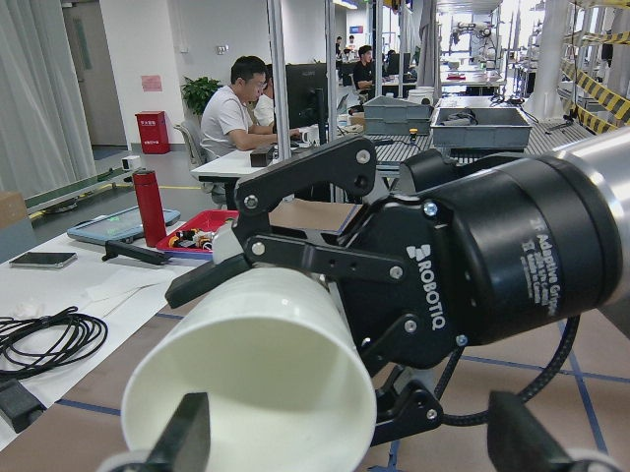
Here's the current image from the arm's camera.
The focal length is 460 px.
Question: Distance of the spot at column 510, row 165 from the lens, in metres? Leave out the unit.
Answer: 0.200

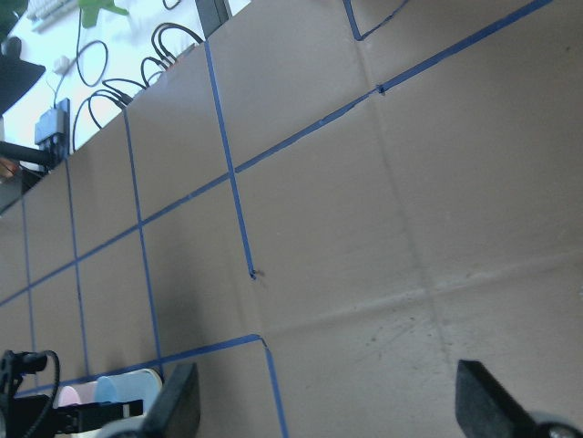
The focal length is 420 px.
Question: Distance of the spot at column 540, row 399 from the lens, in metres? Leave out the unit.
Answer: 0.379

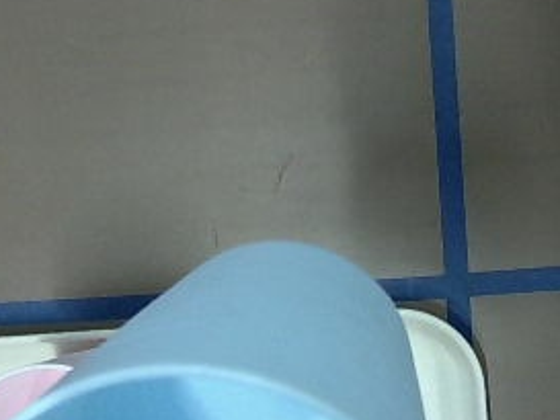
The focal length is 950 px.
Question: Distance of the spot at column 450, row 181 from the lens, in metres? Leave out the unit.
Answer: 0.383

